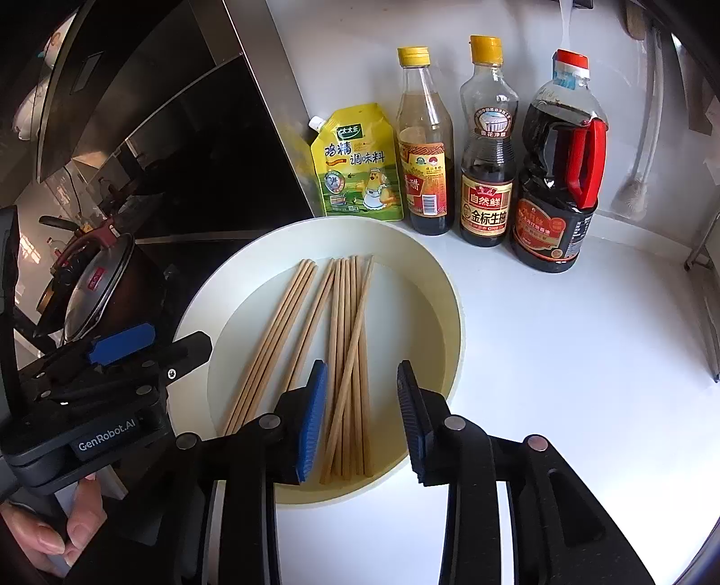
Query: Work out how far the white counter near (562, 360) is from the camera's viewpoint. Measure in mm.
Result: It's 227 millimeters away.
Query: Work out how far the surface at (578, 255) is from the camera's viewpoint. Measure in mm.
Result: It's 290 millimeters away.
Query: Work out how far the surface at (167, 164) is from the camera's viewpoint. Measure in mm.
Result: It's 376 millimeters away.
Query: Work out how far the surface at (352, 301) is from the camera's viewpoint. Measure in mm.
Result: It's 291 millimeters away.
Query: Work out how far the surface at (329, 217) is from the camera's viewpoint. Measure in mm.
Result: It's 297 millimeters away.
Query: Work out how far the surface at (462, 252) is from the camera's viewpoint. Measure in mm.
Result: It's 336 millimeters away.
Query: So how far away from us is the surface at (498, 367) in this picture in mm?
Result: Somewhere near 243 millimeters.
